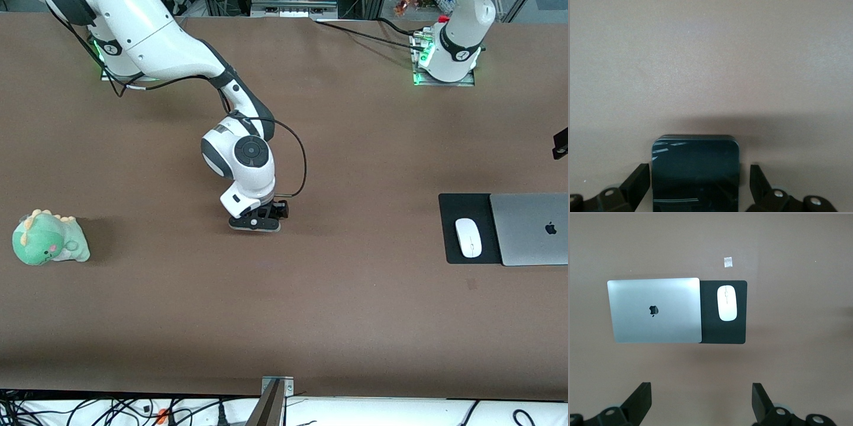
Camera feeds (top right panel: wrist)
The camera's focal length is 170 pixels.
The phone at <695, 174>: nearer than 2 inches to the end effector's fingertips? (Y/N)
=> Y.
